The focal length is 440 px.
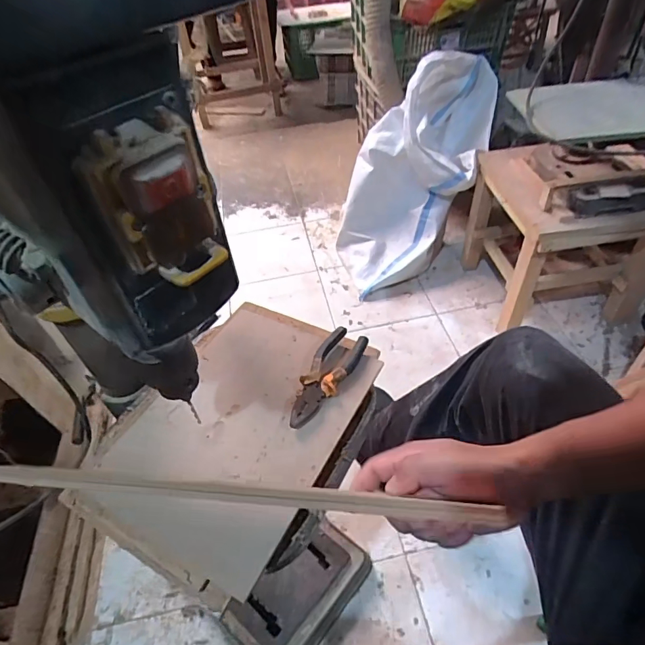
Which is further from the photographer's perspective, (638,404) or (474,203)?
(474,203)

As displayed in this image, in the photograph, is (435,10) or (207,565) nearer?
(207,565)

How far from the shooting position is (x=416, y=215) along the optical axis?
1.38 metres

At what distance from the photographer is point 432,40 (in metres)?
1.33

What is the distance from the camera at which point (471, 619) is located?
0.78 metres

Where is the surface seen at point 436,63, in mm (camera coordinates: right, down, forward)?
(307, -699, 1190)

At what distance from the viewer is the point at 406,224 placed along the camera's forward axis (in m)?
1.40

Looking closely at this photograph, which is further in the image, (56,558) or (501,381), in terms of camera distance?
(56,558)

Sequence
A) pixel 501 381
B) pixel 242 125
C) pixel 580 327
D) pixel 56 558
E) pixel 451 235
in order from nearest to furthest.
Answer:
pixel 501 381, pixel 56 558, pixel 580 327, pixel 451 235, pixel 242 125

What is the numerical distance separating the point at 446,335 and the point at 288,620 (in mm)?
781

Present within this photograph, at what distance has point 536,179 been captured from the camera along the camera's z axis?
1009 mm

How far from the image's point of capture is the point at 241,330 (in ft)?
1.91

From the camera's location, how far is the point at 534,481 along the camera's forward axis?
350 mm

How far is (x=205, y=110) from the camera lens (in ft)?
8.44

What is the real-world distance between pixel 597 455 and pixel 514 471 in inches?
3.05

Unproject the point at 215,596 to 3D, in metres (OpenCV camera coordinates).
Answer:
(-0.093, 0.237, 0.382)

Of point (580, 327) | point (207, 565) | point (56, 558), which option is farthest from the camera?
point (580, 327)

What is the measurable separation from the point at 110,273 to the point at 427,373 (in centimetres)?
102.0

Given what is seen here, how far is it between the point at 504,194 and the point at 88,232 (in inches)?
40.81

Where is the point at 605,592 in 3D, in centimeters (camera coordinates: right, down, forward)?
(25.3, 24.1, 39.4)

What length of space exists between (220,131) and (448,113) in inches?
64.89

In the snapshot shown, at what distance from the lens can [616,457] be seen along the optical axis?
0.37 m

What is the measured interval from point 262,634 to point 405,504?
60.7 cm
